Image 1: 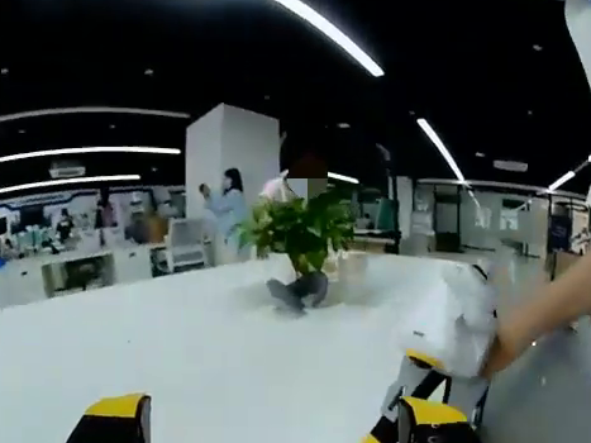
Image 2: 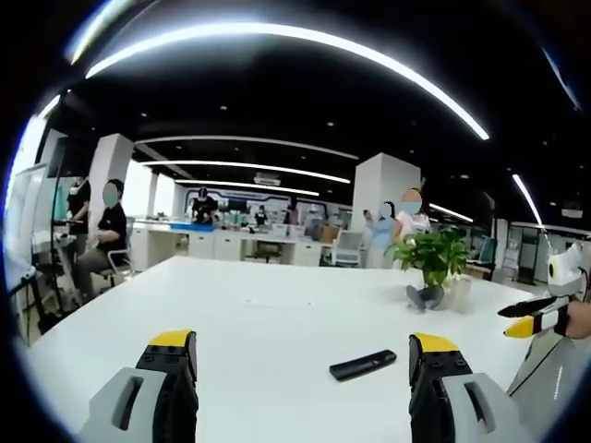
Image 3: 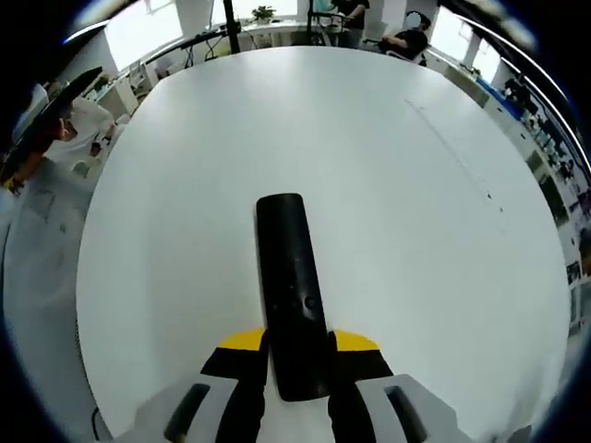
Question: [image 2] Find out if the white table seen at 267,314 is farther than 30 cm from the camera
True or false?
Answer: True

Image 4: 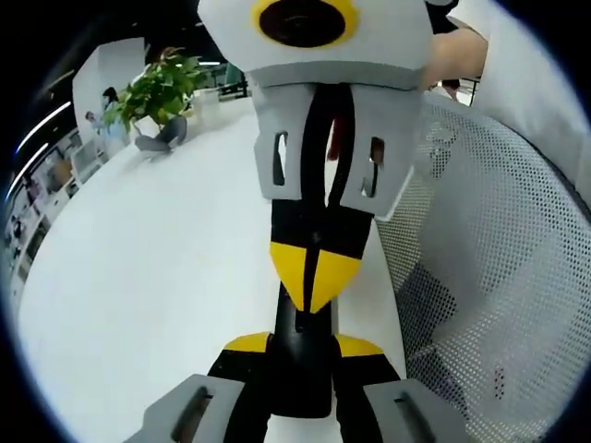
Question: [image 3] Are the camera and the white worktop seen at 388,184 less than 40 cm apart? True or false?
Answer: True

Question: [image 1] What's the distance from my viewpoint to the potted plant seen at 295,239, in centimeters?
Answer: Looks like 73.0 cm.

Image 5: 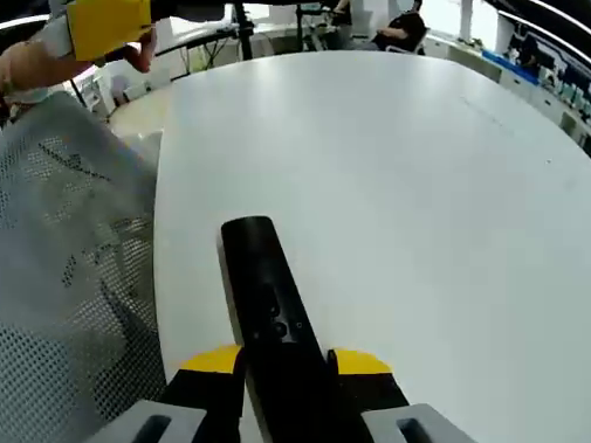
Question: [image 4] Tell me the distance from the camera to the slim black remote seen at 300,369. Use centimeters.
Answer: 9.5 cm from the camera.

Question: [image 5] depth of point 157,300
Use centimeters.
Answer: About 14.4 cm.

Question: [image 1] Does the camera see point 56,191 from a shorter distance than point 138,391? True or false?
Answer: False

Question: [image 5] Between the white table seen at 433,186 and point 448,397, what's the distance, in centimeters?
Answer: The distance is about 18.2 cm.

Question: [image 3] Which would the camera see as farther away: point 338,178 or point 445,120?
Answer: The more distant is point 445,120.

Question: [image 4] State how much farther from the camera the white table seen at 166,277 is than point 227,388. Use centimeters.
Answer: 10.4 cm farther.

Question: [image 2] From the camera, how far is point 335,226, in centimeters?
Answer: I'd say 311.0 cm.

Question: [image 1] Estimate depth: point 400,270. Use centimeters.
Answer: It's 116.4 cm away.

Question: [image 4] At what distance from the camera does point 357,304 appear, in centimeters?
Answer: Its depth is about 14.2 cm.

